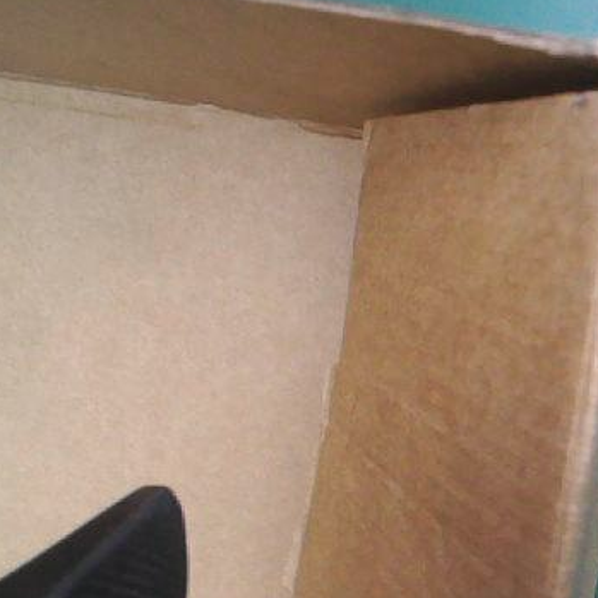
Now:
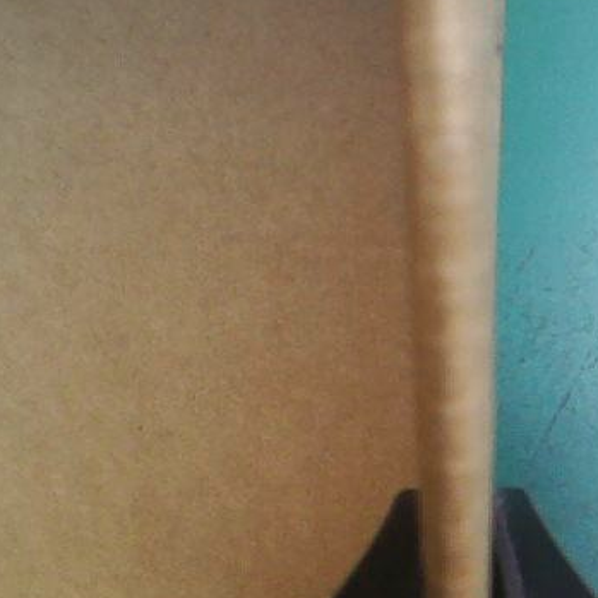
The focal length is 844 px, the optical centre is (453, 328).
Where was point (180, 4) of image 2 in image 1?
out of view
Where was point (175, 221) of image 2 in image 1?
out of view
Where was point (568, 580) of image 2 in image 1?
on the gripper
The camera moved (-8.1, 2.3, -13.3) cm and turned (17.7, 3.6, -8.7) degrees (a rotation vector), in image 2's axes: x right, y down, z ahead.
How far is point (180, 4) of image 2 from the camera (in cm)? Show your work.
In image 1: out of view, so can't triangulate
Estimated depth ≈ 17.5 cm
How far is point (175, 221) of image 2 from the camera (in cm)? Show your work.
In image 1: out of view, so can't triangulate
Estimated depth ≈ 18.4 cm
